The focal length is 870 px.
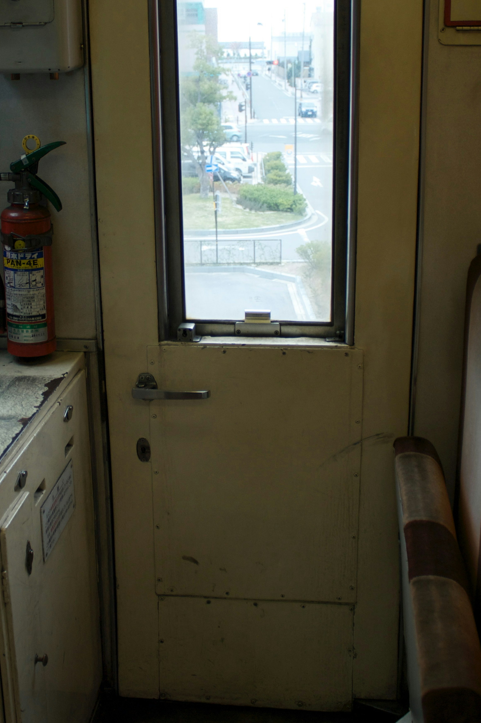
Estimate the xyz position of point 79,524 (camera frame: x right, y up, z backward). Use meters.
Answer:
(-0.51, -0.52, -2.82)

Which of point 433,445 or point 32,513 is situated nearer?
point 32,513

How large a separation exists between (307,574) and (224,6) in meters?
1.86

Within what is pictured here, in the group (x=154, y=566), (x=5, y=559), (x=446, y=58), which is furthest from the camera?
(x=154, y=566)

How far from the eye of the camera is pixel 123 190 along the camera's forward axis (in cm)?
266

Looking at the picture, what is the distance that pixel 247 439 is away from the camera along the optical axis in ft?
9.39

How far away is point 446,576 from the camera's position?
205cm

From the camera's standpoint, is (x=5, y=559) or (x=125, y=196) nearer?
(x=5, y=559)

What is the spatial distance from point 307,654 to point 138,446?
36.5 inches

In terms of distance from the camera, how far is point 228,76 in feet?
8.50

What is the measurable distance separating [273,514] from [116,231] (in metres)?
1.07

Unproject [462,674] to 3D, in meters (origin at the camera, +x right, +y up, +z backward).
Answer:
(0.42, -0.59, -1.73)

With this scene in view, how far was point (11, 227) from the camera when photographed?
258cm

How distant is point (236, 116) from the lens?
263cm

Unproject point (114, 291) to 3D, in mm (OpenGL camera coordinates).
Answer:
(-408, 227, -2776)

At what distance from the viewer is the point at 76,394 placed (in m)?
2.74

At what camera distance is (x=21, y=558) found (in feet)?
7.30

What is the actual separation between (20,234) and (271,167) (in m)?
0.81

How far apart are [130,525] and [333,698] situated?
92 cm

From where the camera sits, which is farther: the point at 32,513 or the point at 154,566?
the point at 154,566

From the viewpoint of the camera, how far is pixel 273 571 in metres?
3.00

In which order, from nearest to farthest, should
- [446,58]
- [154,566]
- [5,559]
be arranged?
[5,559] < [446,58] < [154,566]

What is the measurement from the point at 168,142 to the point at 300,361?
2.66ft
